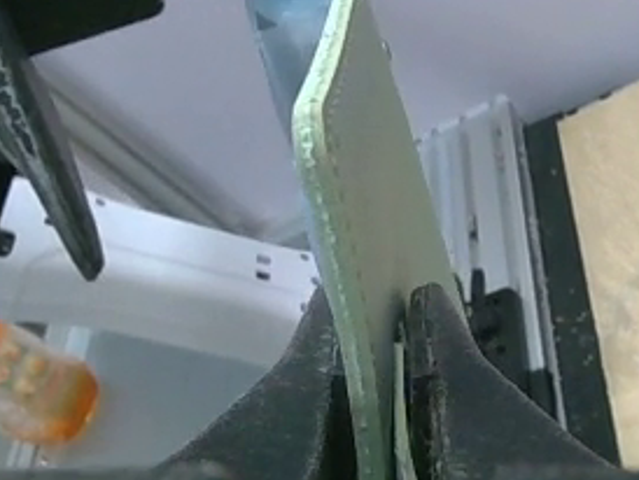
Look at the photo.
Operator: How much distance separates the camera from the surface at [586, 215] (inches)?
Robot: 25.4 inches
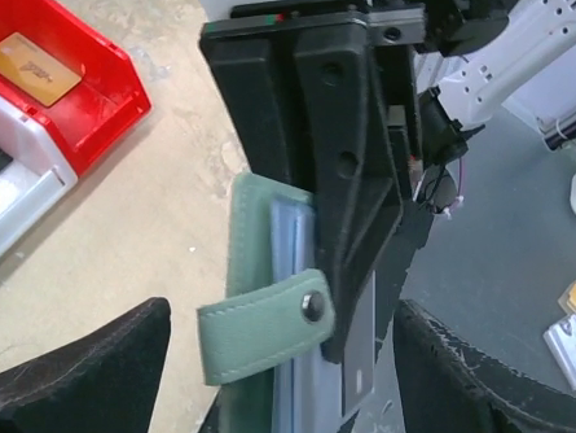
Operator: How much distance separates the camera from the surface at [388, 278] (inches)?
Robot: 24.9 inches
